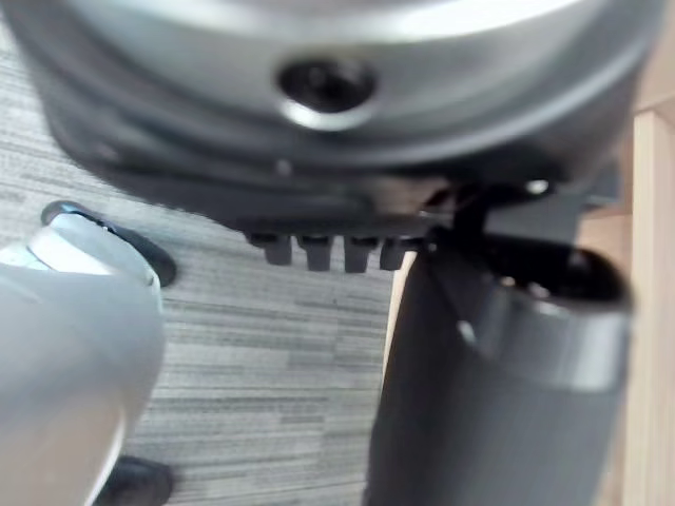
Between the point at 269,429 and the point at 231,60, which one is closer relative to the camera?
the point at 231,60

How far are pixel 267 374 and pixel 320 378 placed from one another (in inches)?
4.35

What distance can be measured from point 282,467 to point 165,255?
1.510 ft

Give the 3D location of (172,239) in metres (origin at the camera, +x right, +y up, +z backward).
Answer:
(-0.304, 0.054, -0.537)

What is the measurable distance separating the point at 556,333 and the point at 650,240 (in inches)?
15.90

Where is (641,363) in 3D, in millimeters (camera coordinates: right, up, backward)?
(294, -93, -315)

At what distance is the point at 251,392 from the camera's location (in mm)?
597

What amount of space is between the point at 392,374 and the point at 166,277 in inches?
21.39

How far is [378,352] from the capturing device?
28.00 inches

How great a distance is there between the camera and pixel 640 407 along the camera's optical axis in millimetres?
310

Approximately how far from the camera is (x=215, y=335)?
22.39 inches

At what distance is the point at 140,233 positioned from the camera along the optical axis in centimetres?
51.5

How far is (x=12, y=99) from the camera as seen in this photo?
0.444 metres

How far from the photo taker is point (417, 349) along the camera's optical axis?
60mm

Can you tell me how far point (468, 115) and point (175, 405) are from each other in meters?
0.646

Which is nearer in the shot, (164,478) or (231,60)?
(231,60)

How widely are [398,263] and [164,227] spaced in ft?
1.771

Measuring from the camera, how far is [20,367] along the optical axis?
14.0 centimetres

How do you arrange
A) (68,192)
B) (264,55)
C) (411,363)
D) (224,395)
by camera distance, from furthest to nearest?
(224,395) > (68,192) > (411,363) > (264,55)

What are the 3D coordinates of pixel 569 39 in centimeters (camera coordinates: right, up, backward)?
(2.5, 2.7, -3.6)

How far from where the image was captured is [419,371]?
0.058 meters

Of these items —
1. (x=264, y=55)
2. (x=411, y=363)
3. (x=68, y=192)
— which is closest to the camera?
(x=264, y=55)
